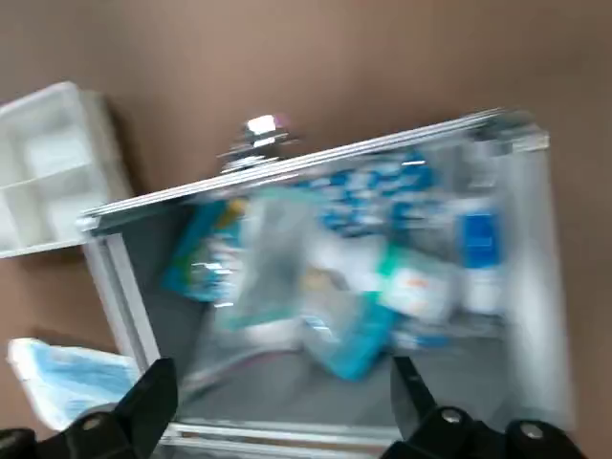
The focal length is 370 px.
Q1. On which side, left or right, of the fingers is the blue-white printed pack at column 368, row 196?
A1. right

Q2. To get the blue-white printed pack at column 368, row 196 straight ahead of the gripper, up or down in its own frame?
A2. up

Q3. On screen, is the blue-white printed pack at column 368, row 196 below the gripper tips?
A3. no

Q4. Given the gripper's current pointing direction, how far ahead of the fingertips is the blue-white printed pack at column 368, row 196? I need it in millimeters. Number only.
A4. 121

